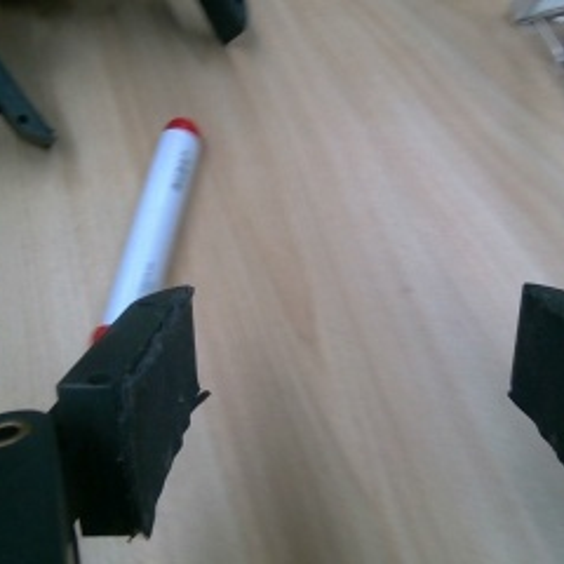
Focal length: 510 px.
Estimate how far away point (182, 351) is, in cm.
8.8
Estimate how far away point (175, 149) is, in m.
0.185
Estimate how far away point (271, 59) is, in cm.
23.1
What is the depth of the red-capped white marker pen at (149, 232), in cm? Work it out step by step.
Actual span ≈ 1.5 cm
Opposite edges: (132, 227), (175, 241)
Span in pixels = √((175 - 132)² + (241 - 227)²) = 45 px
Depth = focal length · actual span / span in pixels = 510 · 1.5 / 45 = 17.0 cm
